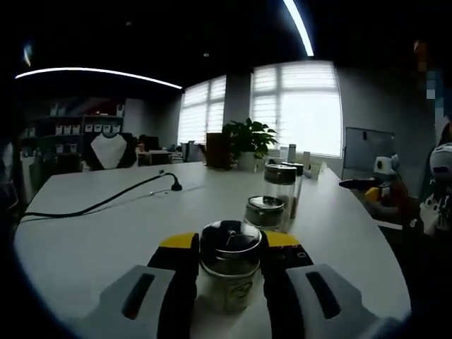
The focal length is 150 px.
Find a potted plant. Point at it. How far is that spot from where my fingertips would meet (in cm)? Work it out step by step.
Where the fingertips would meet: at (228, 225), depth ≈ 12.4 cm
Potted plant: at (251, 137), depth ≈ 97.2 cm
Forward = object depth − fingertip depth = 97.2 − 12.4 = 84.8 cm
Right of the fingertips ≈ 13.9 cm
Down from the fingertips ≈ -25.2 cm
Distance = √(forward² + right² + down²) = √(84.8² + 13.9² + (-25.2)²) = 89.6 cm
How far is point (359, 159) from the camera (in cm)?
144.8
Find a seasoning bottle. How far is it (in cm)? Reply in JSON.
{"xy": [300, 167], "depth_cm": 29.4}
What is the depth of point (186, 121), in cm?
370.3
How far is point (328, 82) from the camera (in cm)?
178.1
